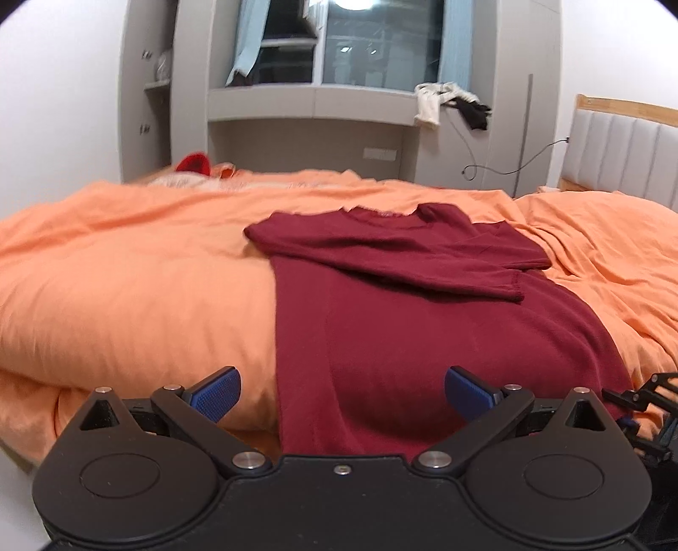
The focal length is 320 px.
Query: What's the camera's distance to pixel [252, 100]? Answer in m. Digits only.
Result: 1.64
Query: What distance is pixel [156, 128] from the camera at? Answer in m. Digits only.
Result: 1.81
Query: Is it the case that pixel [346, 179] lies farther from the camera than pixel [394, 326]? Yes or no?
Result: yes
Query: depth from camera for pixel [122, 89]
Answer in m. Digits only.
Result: 1.31
